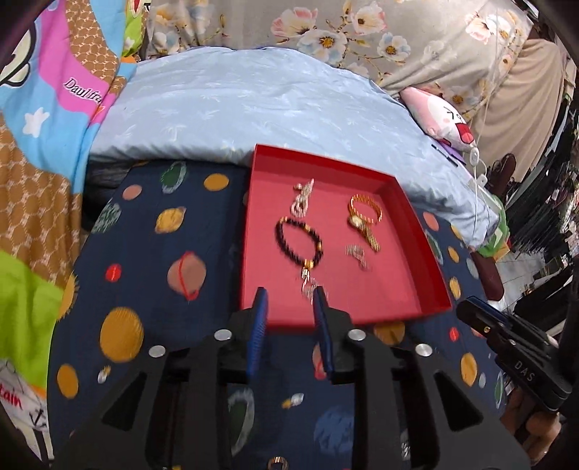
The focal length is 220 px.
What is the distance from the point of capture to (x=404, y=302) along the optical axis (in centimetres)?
25.7

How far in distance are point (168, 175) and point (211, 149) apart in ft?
0.245

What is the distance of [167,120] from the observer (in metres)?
0.298

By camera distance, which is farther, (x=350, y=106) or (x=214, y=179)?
(x=350, y=106)

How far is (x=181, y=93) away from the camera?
0.368 meters

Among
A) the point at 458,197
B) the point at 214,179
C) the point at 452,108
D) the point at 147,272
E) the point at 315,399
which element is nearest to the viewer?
the point at 315,399

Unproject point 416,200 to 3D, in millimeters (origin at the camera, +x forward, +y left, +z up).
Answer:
(420, -272, 74)

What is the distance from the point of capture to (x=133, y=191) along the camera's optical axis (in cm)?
25.2

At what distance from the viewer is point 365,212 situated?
339mm

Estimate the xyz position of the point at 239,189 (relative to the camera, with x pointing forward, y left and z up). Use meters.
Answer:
(0.300, 0.070, 0.063)

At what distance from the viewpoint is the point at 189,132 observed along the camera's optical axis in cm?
29.2

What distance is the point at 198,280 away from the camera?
0.684 feet

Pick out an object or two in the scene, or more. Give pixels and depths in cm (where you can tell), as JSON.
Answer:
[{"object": "navy planet-print cloth", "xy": [152, 252], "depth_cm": 21.1}, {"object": "light blue duvet", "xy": [253, 108], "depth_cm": 39.0}, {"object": "dark bead bracelet", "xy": [299, 240]}, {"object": "red tray", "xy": [391, 286], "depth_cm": 26.6}, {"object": "gold watch", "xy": [364, 218], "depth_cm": 31.9}, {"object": "silver pendant", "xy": [308, 284]}]

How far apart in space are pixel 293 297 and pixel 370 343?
15.6 cm

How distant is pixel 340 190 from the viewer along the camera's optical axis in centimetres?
35.4

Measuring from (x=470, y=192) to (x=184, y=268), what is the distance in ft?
2.637

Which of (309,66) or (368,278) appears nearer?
(368,278)

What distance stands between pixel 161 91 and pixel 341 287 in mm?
526
